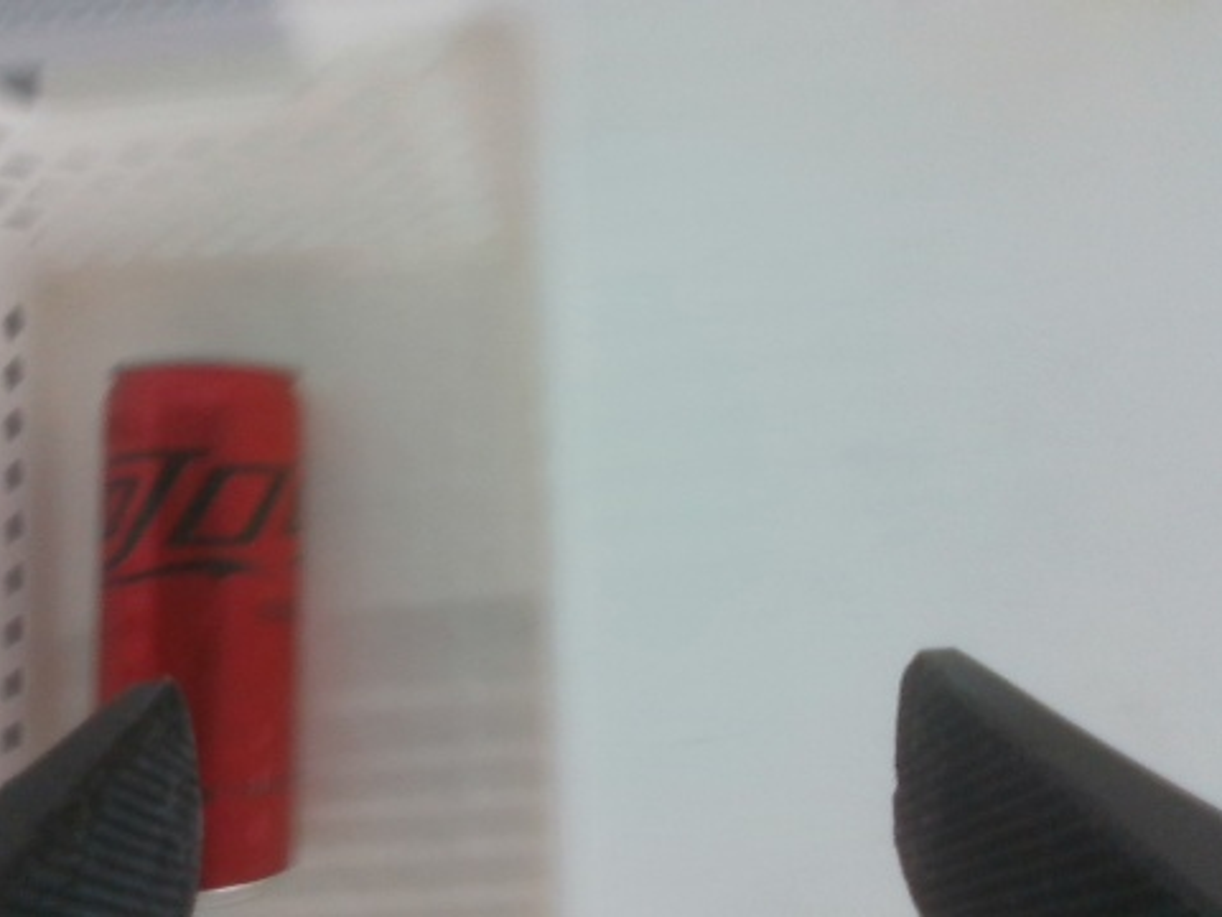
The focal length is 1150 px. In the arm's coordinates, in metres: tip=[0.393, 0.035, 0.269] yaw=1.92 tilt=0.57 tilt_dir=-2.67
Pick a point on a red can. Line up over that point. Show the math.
Red can: at (202, 612)
Going straight down, the gripper lands at: (609, 691)
Gap right in the image ≈ -0.107 m
Gap up in the image ≈ 0.026 m
Image right, in the arm's axes = (cos(yaw), sin(yaw)) = (cos(1.92), sin(1.92)) = (-0.342, 0.940)
Image up, in the arm's axes = (-sin(yaw), cos(yaw)) = (-0.940, -0.342)
Move = gap right · image right + gap up · image up = -0.107 · (-0.342, 0.940) + 0.026 · (-0.940, -0.342) = (0.012, -0.109) m
New position = tip + move = (0.393, 0.035) + (0.012, -0.109) = (0.405, -0.074) m
Distance to move = √(0.012² + (-0.109)²) = 0.110 m
Lined up to begin with (within 0.02 m)? 0.110 ≥ 0.02, so no
